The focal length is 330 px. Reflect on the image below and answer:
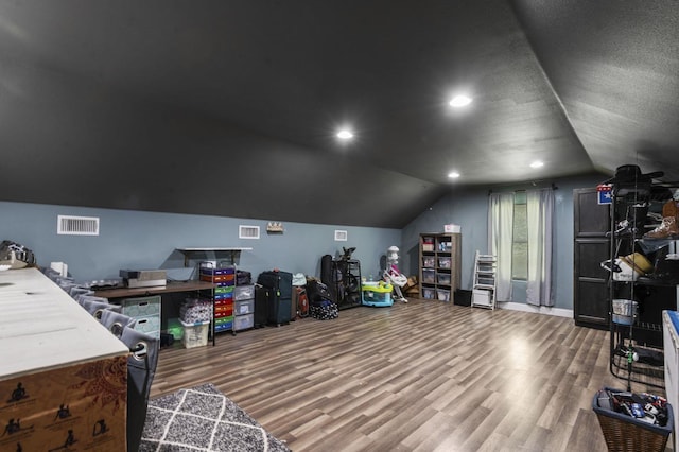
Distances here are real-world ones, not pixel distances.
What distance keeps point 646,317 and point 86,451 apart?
5660mm

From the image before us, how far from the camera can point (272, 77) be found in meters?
2.52

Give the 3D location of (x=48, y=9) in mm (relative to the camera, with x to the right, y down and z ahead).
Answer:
(-1550, -1154, 1743)

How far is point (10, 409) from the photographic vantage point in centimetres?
83

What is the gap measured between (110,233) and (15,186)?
3.24ft

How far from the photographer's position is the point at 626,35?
5.06 ft

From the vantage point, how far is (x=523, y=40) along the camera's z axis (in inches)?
77.3

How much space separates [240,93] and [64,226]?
2704mm

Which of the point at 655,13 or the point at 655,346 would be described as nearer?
the point at 655,13

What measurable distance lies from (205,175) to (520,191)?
5.94m

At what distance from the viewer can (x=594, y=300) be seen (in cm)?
504

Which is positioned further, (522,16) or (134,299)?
(134,299)

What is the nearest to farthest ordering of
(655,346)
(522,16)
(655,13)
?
(655,13) < (522,16) < (655,346)

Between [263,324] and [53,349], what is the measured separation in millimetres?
4129

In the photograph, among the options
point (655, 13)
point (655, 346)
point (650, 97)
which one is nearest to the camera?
point (655, 13)

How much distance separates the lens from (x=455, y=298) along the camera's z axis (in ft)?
23.3

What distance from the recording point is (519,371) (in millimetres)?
3441

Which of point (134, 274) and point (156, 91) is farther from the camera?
point (134, 274)

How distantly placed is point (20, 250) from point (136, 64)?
2.37m

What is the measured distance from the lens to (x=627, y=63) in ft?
5.85

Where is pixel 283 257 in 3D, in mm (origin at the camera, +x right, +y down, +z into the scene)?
(-1013, 569, 5957)

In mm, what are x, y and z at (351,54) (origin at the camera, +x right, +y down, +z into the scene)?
(80, -1129, 2158)

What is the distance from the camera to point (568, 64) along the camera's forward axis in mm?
2098
